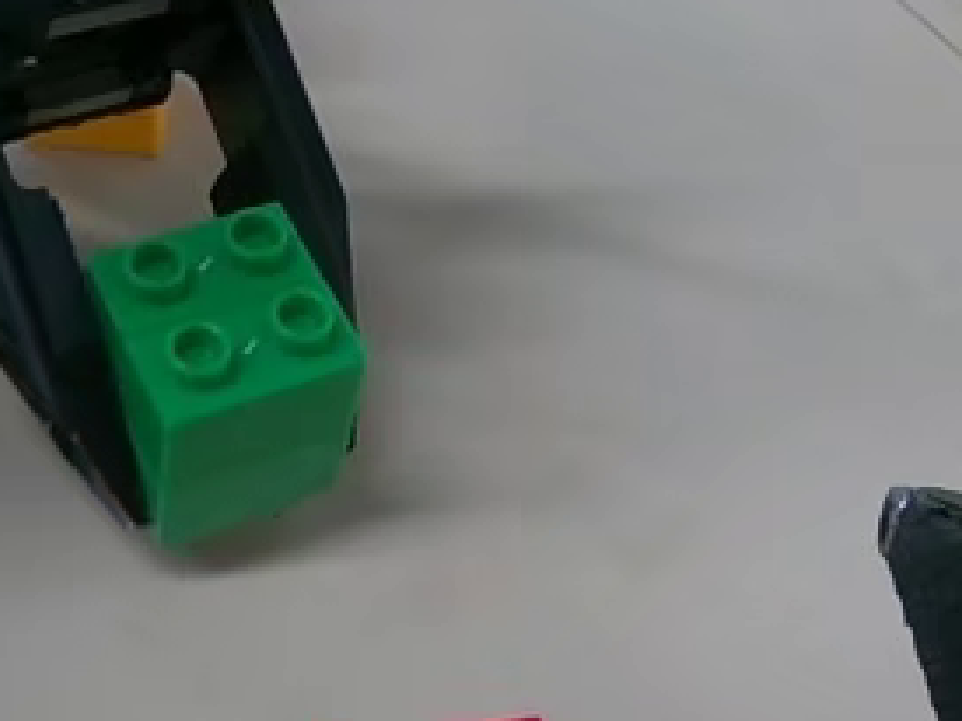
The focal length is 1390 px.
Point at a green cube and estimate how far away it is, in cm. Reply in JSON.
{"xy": [239, 355], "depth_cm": 18.5}
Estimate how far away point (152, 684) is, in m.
0.20
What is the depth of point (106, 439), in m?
0.20
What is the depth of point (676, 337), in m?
0.25
